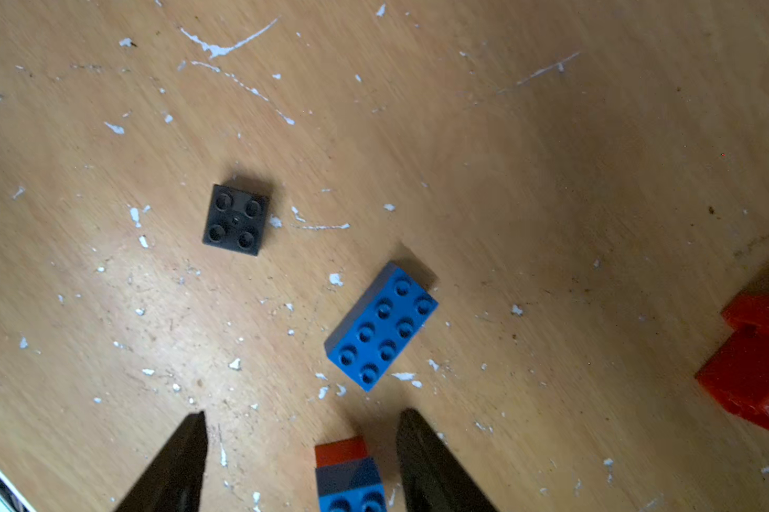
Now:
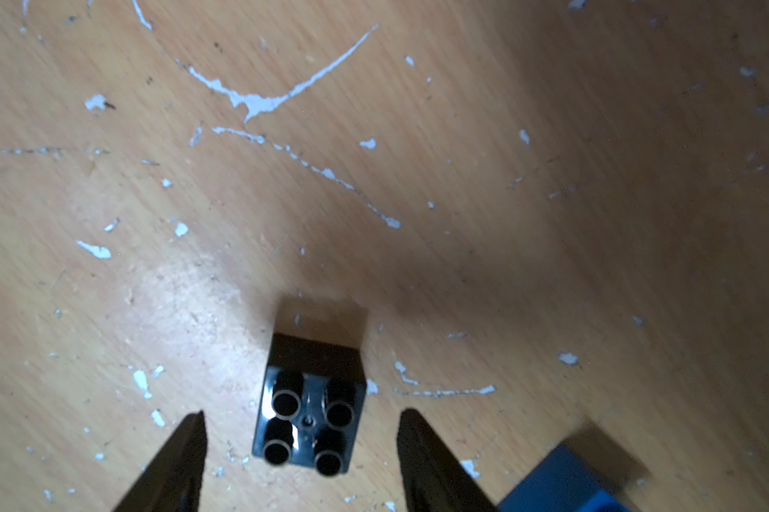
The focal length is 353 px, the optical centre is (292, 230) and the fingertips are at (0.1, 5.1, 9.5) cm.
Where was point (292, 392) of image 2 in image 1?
[225, 194]
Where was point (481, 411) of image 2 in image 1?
[342, 240]
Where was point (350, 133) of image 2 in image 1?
[266, 69]
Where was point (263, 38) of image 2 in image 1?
[222, 16]
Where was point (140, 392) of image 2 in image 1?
[133, 223]
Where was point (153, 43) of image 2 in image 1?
[162, 13]
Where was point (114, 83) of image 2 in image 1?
[137, 32]
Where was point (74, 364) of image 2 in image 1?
[92, 202]
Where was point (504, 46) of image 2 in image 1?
[346, 31]
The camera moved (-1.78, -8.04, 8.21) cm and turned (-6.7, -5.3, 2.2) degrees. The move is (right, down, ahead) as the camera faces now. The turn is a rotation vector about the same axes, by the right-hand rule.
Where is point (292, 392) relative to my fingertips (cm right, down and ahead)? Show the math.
In image 1: (225, 194)
Lens distortion: small
With the camera's turn undone = (225, 194) rotated by (6.7, 5.3, -2.2) degrees = (255, 154)
Shift in y = 154 - 392 = -238 px
Pixels from centre = 154 - 230 = -76 px
Depth = (focal length * move down - pixels from centre * move ahead) / shift = (353 * (-8.04) - (-76) * 8.21) / (-238) = (-2838.12 - (-623.96)) / (-238) = -2214.16 / (-238) = 9.3 cm
Right of the camera ~ 0.0 cm
Down from the camera ~ 4.0 cm
Offset = (right, down, depth) - fingertips = (0.0, 4.0, 9.3) - (0.1, 5.1, 9.5) = (-0.1, -1.1, -0.2) cm
Would closing now pinch that exact spot? maybe
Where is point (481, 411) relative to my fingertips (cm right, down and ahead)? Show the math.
In image 1: (342, 240)
Lens distortion: small
With the camera's turn undone = (342, 240) rotated by (6.7, 5.3, -2.2) degrees = (376, 196)
Shift in y = 196 - 411 = -215 px
Pixels from centre = 196 - 230 = -34 px
Depth = (focal length * move down - pixels from centre * move ahead) / shift = (353 * (-8.04) - (-34) * 8.21) / (-215) = (-2838.12 - (-279.14)) / (-215) = -2558.98 / (-215) = 11.9 cm
Right of the camera ~ 6.4 cm
Down from the camera ~ 5.7 cm
Offset = (right, down, depth) - fingertips = (6.4, 5.7, 11.9) - (0.1, 5.1, 9.5) = (6.3, 0.6, 2.4) cm
Would closing now pinch that exact spot? no
